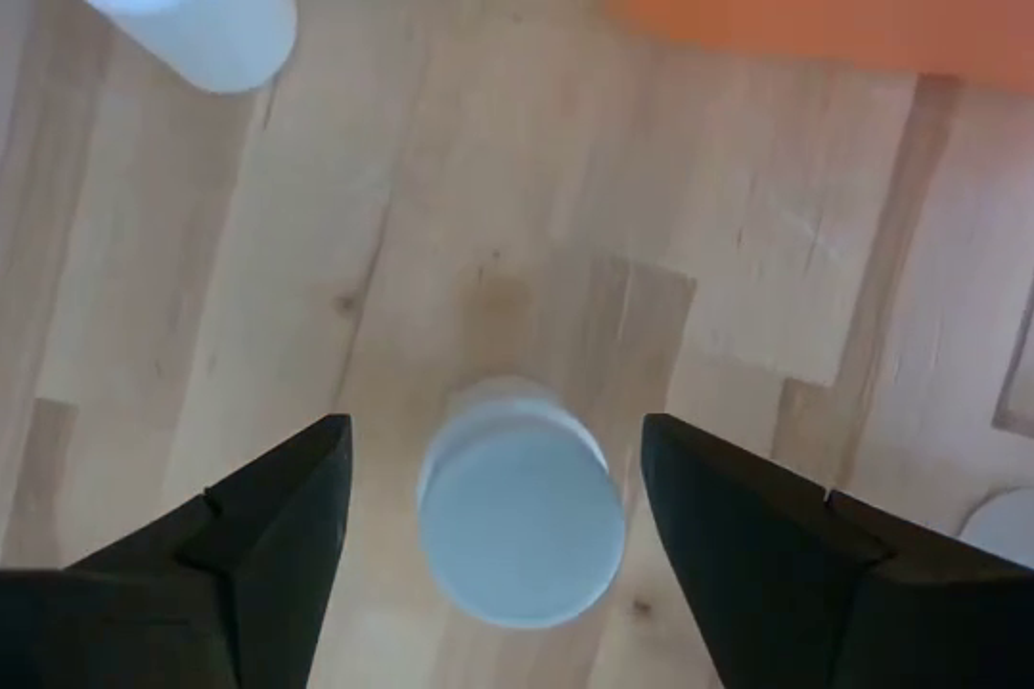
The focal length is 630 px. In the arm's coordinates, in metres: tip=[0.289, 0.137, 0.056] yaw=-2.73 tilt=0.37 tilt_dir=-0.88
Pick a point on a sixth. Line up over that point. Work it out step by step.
Sixth: at (517, 502)
Spot straight below the gripper: (512, 449)
Error right in the picture ≈ 0.001 m
Error up in the picture ≈ -0.008 m
Picture right, in the arm's axes = (cos(yaw), sin(yaw)) = (cos(-2.73), sin(-2.73)) = (-0.916, -0.400)
Picture up, in the arm's axes = (-sin(yaw), cos(yaw)) = (0.400, -0.916)
Move = error right × picture right + error up × picture up = 0.001 × (-0.916, -0.400) + (-0.008) × (0.400, -0.916) = (-0.004, 0.007) m
Target = tip + move = (0.289, 0.137) + (-0.004, 0.007) = (0.285, 0.144) m
Length of the move = √((-0.004)² + 0.007²) = 0.008 m
Lined up before the move (within 0.02 m)? 0.008 < 0.02, so yes
